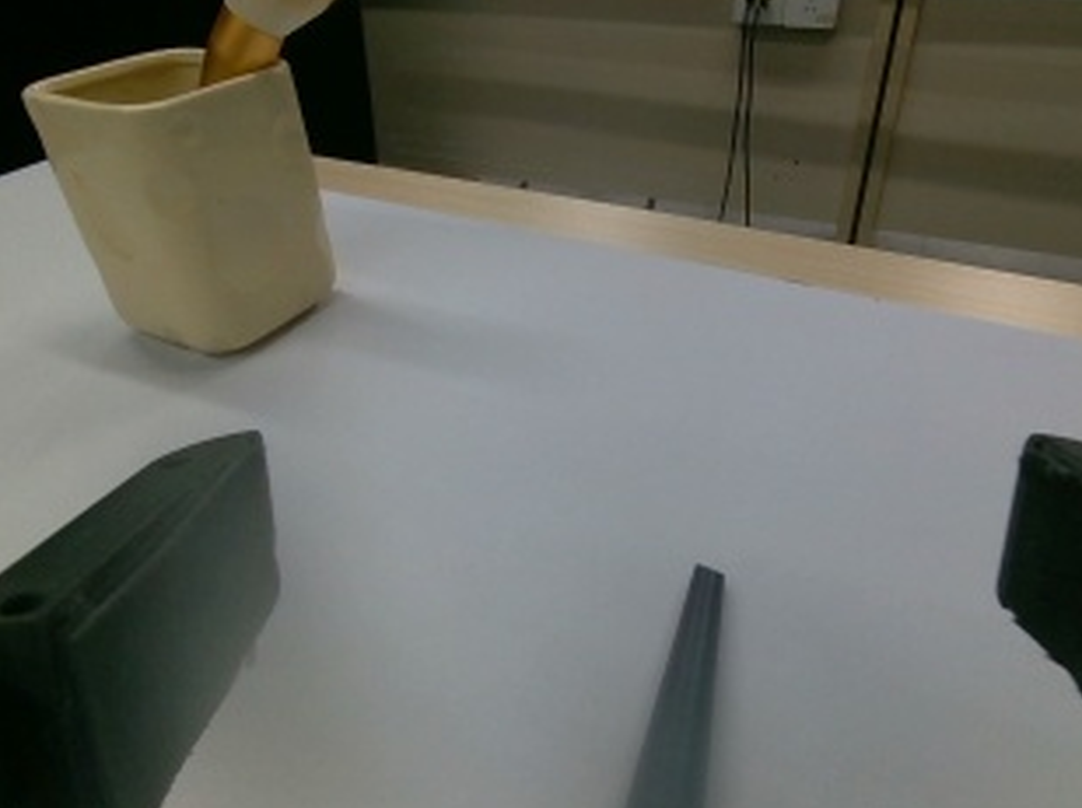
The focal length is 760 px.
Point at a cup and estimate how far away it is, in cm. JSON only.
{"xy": [183, 166], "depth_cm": 28.1}
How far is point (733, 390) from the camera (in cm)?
30.0
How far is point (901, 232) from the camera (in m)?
1.39
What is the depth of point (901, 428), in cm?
27.8
